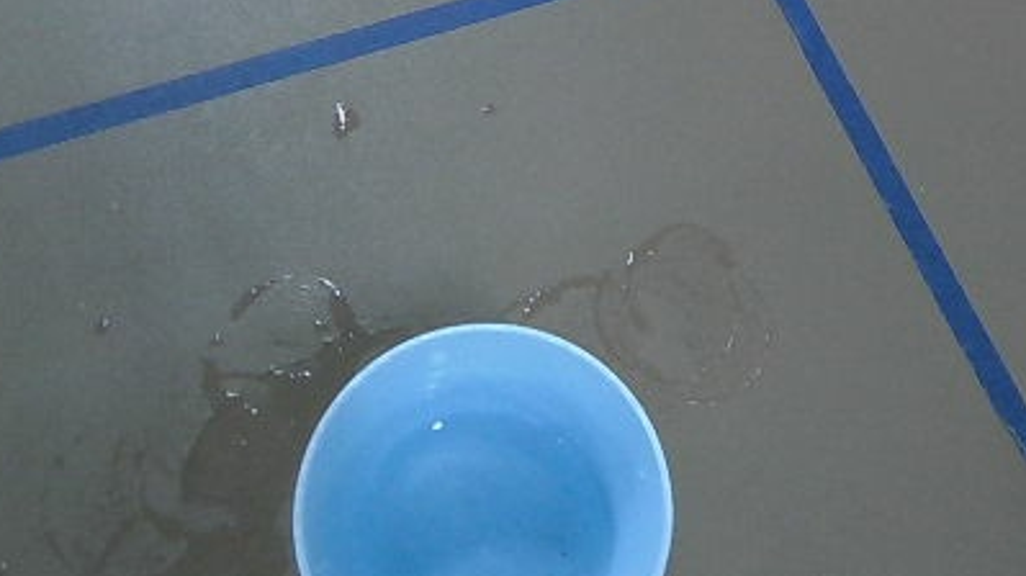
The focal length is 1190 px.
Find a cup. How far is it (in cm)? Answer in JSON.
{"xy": [484, 515], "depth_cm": 31.4}
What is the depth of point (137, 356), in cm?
33.2
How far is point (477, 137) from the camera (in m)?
0.371
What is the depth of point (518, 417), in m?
0.302
